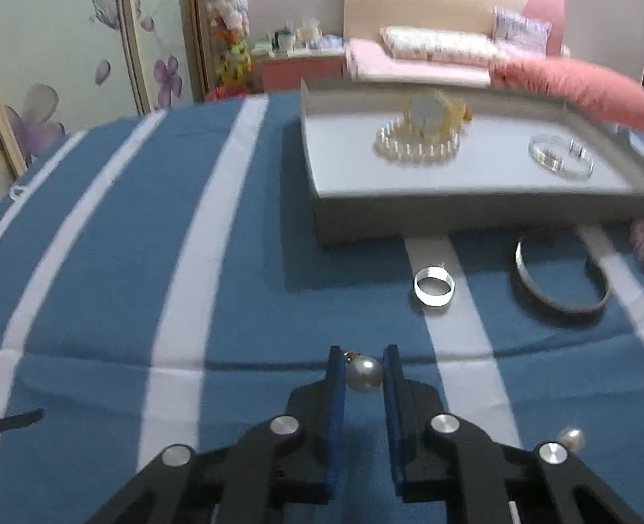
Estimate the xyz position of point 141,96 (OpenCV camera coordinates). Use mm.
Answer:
(-774, -687, 1229)

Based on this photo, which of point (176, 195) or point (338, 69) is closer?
point (176, 195)

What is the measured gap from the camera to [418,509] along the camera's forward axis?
0.334 feet

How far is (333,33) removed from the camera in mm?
1800

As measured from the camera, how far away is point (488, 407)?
127 mm

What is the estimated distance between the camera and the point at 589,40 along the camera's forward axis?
5.344 ft

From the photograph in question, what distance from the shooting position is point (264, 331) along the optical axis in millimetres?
161

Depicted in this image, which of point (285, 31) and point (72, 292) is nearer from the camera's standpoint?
point (72, 292)

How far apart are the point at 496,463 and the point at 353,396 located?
8.6 cm

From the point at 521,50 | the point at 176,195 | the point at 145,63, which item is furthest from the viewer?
the point at 521,50

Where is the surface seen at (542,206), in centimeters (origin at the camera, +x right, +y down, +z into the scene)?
(13.5, -3.6, 18.5)

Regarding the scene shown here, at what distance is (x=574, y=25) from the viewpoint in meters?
1.580

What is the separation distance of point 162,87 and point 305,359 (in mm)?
1701

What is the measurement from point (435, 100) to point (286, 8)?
200.3 cm

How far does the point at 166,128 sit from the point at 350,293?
29.9 cm

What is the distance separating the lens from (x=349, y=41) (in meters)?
1.767

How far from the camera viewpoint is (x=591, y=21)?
1.520 meters

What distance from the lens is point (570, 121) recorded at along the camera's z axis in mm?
325

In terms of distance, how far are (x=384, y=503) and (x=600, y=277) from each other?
0.586ft

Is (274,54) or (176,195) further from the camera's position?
(274,54)

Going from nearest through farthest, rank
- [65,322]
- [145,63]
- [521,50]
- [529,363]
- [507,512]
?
[507,512]
[529,363]
[65,322]
[145,63]
[521,50]

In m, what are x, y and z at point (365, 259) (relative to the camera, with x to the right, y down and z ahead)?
(0.024, -0.001, 0.190)

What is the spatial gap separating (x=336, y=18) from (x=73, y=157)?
1.965 metres
